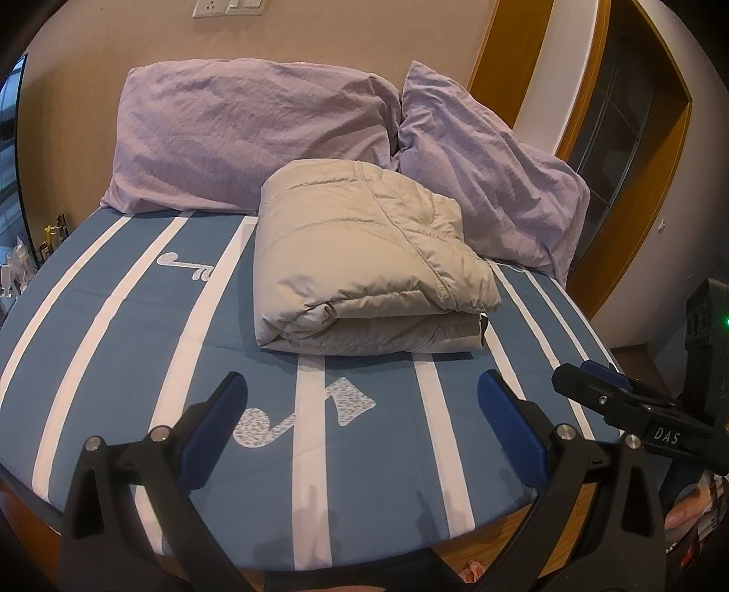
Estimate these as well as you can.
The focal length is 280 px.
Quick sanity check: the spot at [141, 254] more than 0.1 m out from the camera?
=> yes
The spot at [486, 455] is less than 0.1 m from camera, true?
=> no
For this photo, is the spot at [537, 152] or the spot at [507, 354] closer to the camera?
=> The spot at [507, 354] is closer.
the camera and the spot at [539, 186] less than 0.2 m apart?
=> no
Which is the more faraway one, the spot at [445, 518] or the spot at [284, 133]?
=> The spot at [284, 133] is further away.
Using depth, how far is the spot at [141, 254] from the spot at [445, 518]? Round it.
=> Looks like 0.50 m.
